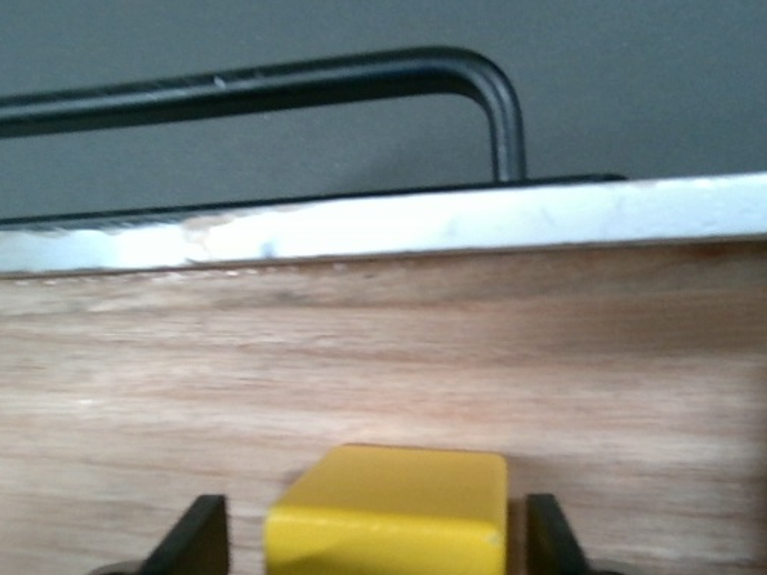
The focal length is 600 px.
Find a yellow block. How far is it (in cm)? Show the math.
Location: (386, 557)
Endpoints: (266, 562), (506, 562)
Size in pixels = 506 - 266 = 240 px
Physical size ≈ 5.0 cm
Depth = focal length · physical size / size in pixels = 600 · 5.0 / 240 = 12.5 cm
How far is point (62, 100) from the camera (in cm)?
13.7
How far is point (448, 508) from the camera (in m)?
0.126
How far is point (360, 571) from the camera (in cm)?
12.2
